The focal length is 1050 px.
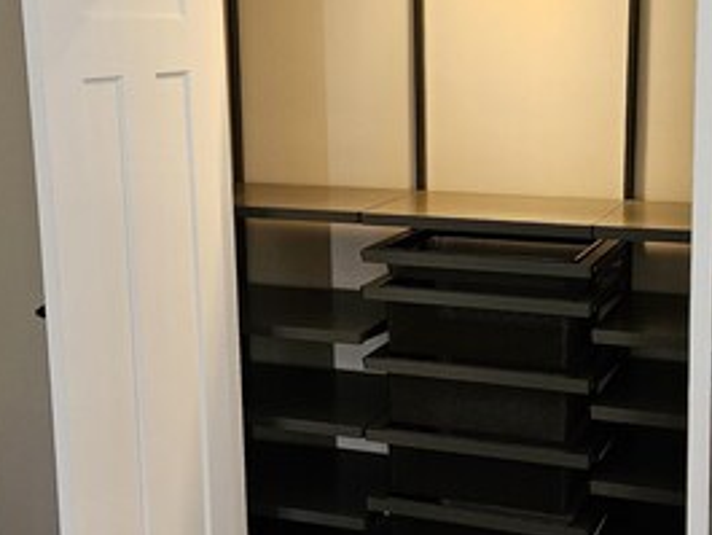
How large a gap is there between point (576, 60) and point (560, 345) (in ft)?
2.61

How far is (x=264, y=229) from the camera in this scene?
311 cm

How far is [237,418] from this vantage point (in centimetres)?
260

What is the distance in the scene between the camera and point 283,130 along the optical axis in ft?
10.2

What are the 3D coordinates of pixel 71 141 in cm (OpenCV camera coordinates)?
(-49, -22, 187)

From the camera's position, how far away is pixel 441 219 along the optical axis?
2.44m

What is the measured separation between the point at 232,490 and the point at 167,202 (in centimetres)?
77

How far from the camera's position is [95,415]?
6.55ft

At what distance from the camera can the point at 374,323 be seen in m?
2.68

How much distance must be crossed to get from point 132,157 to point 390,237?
97 cm

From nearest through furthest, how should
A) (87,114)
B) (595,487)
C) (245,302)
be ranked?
(87,114), (595,487), (245,302)

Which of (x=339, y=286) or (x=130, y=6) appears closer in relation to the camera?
(x=130, y=6)

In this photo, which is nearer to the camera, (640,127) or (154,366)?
(154,366)

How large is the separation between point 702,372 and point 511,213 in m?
1.06

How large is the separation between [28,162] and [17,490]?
73cm

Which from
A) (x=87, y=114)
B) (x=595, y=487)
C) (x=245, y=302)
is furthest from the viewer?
(x=245, y=302)

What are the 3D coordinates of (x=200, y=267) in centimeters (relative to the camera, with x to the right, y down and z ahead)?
(-34, 0, 236)

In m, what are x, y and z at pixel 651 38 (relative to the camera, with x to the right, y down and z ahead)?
(0.76, -0.59, 2.61)

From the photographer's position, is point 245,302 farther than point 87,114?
Yes

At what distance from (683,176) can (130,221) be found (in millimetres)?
1407

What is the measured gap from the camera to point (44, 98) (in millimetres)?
1788

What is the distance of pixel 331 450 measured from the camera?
3.17 metres

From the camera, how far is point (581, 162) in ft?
8.97
